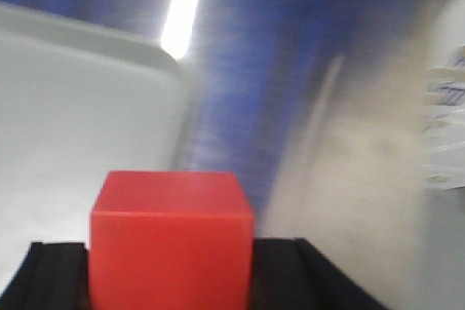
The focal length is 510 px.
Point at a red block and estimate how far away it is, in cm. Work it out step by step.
Pixel: (172, 234)
Edges: (89, 263), (249, 268)
Apparent size = sqrt((249 - 89)^2 + (268 - 263)^2) = 160 px
Physical size ≈ 3.2 cm
Depth = focal length * physical size / apparent size = 510 * 3.2 / 160 = 10.2 cm
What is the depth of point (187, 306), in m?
0.10
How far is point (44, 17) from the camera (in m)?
0.28
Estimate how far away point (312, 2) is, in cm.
31.7
